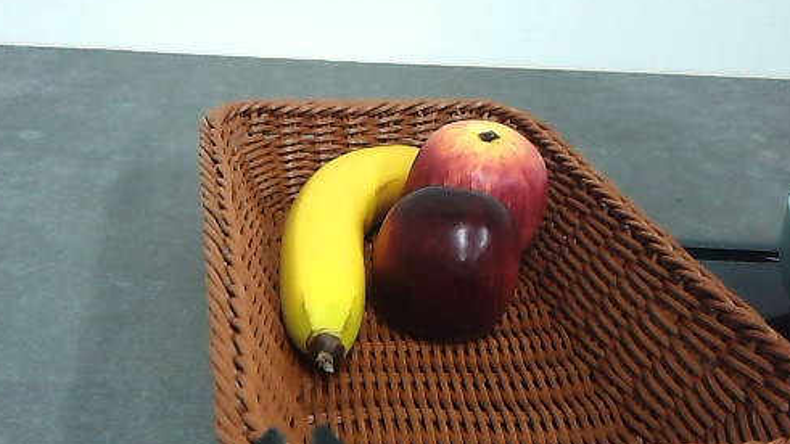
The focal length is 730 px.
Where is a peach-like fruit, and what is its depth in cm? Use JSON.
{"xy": [480, 166], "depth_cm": 33.8}
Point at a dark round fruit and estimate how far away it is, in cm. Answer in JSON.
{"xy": [446, 263], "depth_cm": 29.6}
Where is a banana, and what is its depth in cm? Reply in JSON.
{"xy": [330, 250], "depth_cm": 31.3}
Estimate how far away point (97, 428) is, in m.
0.281
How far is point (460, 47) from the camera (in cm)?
70.7
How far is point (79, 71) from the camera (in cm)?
63.6
